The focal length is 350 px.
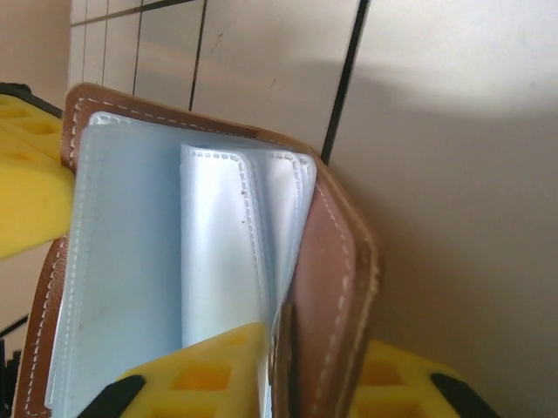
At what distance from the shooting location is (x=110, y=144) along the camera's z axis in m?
0.082

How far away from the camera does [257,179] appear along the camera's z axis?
78 millimetres

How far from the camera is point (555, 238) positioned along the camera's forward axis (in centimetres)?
6.0

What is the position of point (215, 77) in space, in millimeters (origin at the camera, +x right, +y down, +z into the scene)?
(-28, -60, 153)

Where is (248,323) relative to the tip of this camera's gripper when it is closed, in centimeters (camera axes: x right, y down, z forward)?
(-1.0, -0.6, -0.3)

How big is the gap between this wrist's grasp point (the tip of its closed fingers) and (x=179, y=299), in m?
0.032

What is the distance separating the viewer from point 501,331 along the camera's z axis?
0.067 metres

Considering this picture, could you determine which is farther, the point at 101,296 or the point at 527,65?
the point at 101,296

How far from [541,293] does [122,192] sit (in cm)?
9.1

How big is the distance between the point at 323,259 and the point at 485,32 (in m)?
0.056

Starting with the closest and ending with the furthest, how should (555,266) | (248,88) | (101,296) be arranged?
(555,266)
(101,296)
(248,88)

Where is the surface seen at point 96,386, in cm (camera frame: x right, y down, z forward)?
(-5.1, 4.9, 9.6)

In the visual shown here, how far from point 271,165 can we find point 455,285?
4.8 cm

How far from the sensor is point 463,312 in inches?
2.88

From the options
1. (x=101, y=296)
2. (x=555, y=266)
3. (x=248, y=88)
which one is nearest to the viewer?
(x=555, y=266)

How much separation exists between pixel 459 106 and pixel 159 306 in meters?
0.090

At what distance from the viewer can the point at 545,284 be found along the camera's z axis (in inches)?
2.43

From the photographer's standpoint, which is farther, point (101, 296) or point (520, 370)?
point (101, 296)

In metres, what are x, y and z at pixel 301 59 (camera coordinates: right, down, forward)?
(0.007, -0.049, 0.110)

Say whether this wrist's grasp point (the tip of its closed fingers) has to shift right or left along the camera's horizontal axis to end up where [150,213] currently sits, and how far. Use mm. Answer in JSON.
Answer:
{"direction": "left", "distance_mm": 35}

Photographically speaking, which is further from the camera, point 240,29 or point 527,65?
point 240,29

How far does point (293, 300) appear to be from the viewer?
8.0 centimetres

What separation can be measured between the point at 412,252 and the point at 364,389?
1.39 inches

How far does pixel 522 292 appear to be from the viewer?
65 millimetres

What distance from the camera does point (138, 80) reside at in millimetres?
237

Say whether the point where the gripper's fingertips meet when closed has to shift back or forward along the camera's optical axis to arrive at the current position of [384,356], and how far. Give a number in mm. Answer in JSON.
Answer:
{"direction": "back", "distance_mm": 23}
